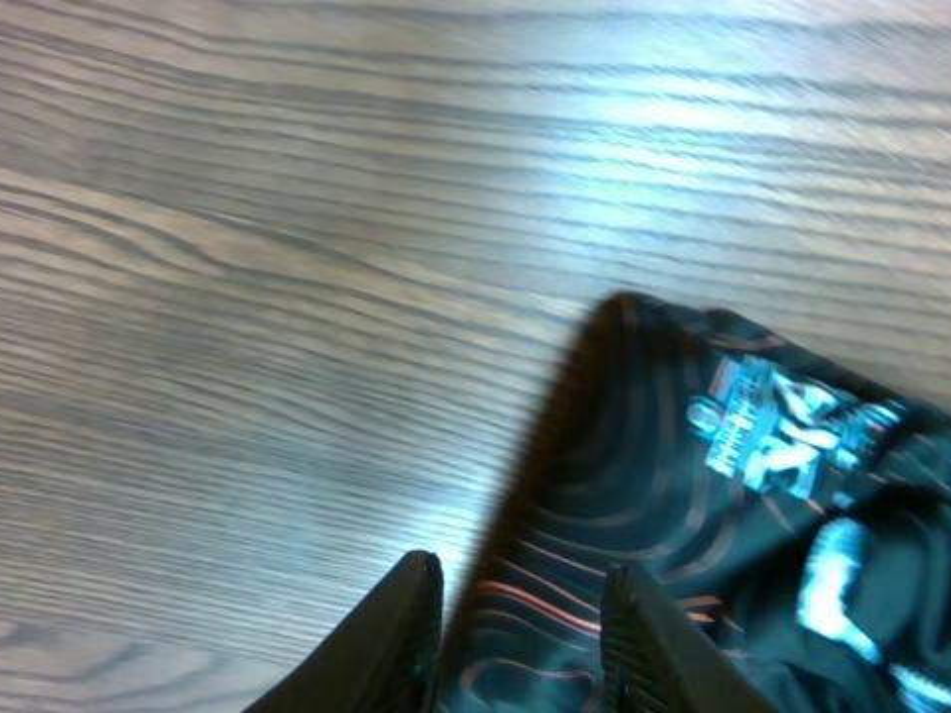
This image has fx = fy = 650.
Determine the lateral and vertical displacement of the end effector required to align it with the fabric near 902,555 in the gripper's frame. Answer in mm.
117mm to the right and 70mm down

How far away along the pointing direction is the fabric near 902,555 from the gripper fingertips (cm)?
8.0cm

